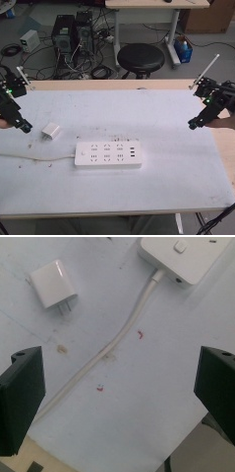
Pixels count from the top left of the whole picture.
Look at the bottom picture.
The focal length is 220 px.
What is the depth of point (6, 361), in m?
0.322
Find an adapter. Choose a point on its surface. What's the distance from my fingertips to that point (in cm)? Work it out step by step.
Where the fingertips would meet: at (119, 372), depth ≈ 11.4 cm
Adapter: at (53, 283), depth ≈ 27.6 cm
Forward = object depth - fingertip depth = 27.6 - 11.4 = 16.2 cm
Right of the fingertips ≈ -6.9 cm
Down from the fingertips ≈ -10.1 cm
Distance = √(forward² + right² + down²) = √(16.2² + (-6.9)² + (-10.1)²) = 20.3 cm
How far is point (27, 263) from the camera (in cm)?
30.0
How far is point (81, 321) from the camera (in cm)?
30.6
